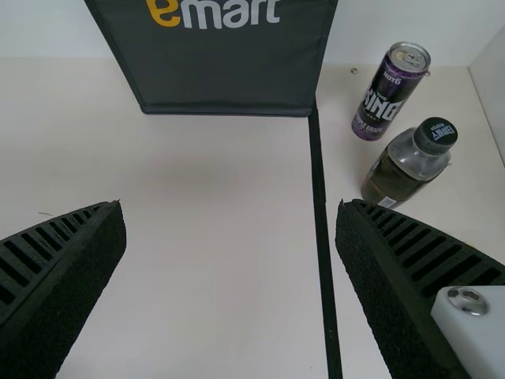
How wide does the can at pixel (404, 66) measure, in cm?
5.4
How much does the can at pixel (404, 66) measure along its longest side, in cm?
15.4
